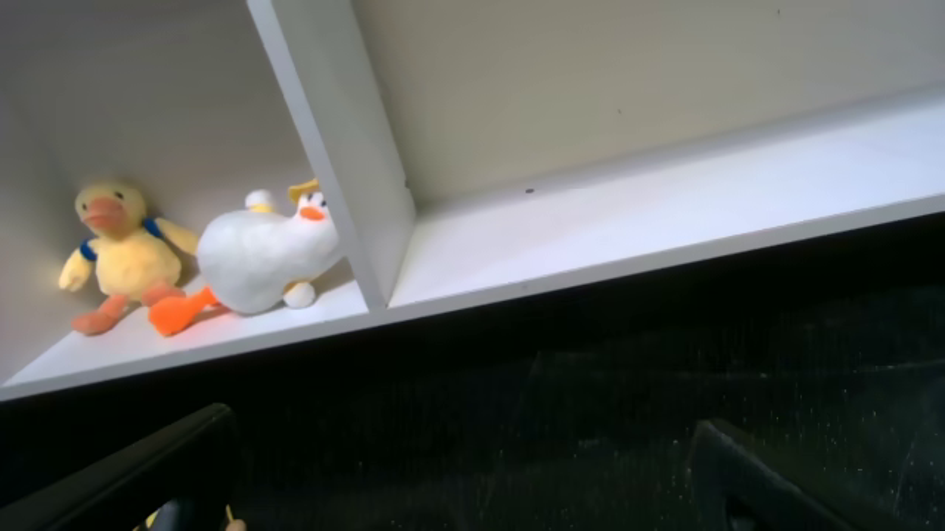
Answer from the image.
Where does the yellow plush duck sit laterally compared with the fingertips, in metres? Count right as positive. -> -0.307
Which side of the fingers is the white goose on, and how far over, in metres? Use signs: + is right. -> -0.145
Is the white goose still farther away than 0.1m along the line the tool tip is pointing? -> yes
